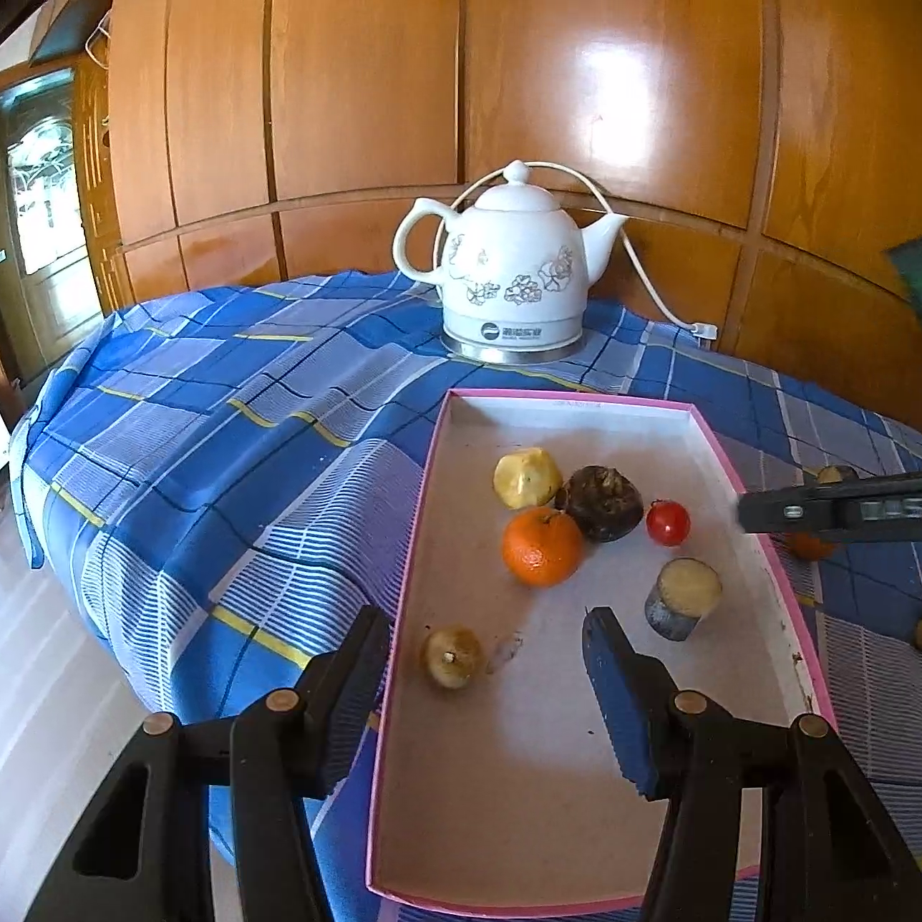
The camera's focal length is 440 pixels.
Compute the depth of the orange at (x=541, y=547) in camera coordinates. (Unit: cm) 20.0 cm.
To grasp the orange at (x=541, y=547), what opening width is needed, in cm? 3.9 cm.
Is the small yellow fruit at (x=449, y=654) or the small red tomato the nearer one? The small yellow fruit.
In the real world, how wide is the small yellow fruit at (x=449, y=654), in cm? 2.5 cm.
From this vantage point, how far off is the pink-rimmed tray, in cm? 14.1 cm.
